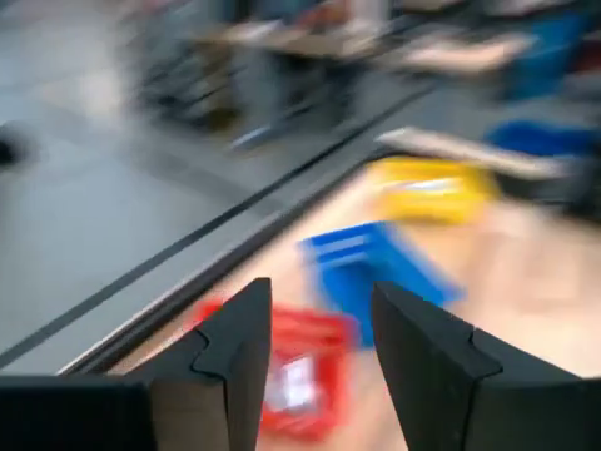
How far in front of the end effector tip, along its axis, is the blue basket located at column 362, row 258? Give it in cm. Leave out the unit.
Answer: 39.6
Do we move right or left to line up with the blue basket located at column 362, row 258?
Answer: right
how much further forward from the jaw tips to the red basket located at column 312, row 333
Give it in cm. Leave out the unit.
Answer: 25.3
